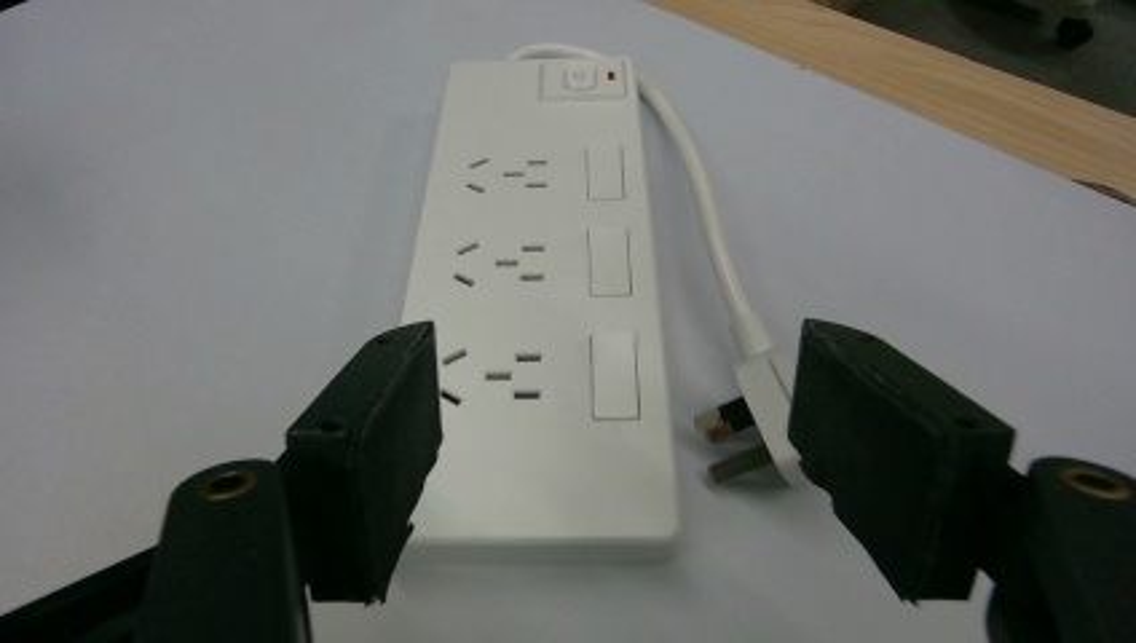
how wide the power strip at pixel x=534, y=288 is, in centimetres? It's about 8.3 centimetres across.
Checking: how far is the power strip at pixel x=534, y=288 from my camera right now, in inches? 7.7 inches or so.
